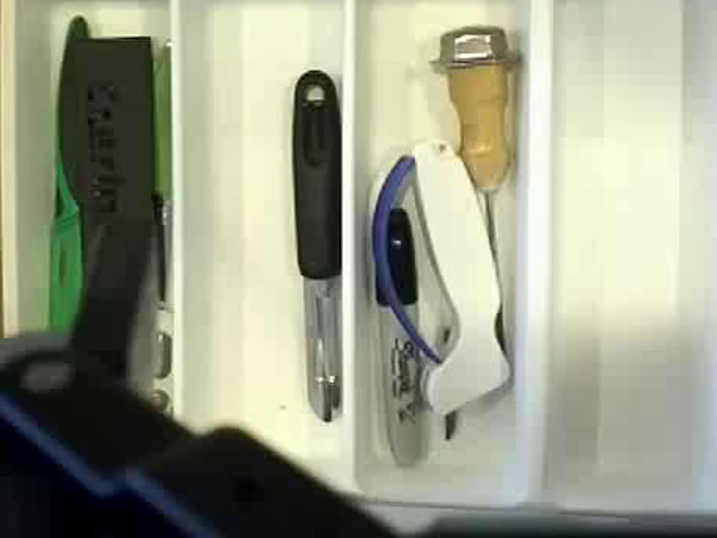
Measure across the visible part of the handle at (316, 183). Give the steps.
Real size ≈ 11.1 cm
Endpoints: (316, 70), (316, 279)
Size in the image = 279 − 70 = 209 px
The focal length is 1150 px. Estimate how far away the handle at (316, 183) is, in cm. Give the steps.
Depth = focal length × real size ÷ size in the image = 1150 × 11.1 ÷ 209 = 61.1 cm
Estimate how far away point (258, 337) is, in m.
0.64
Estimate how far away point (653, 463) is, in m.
0.59
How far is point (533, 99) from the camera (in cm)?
58.8
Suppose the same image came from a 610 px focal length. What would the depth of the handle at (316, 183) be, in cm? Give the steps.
Depth = focal length × real size ÷ size in the image = 610 × 11.1 ÷ 209 = 32.4 cm
